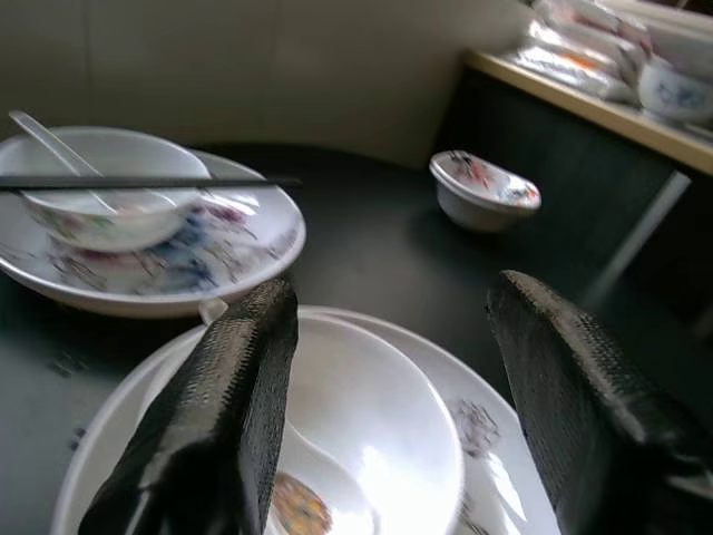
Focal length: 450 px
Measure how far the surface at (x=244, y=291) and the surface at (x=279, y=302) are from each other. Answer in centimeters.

19.7 centimetres

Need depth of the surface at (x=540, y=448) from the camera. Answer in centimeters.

7.8 centimetres

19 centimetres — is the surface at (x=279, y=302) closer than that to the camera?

yep

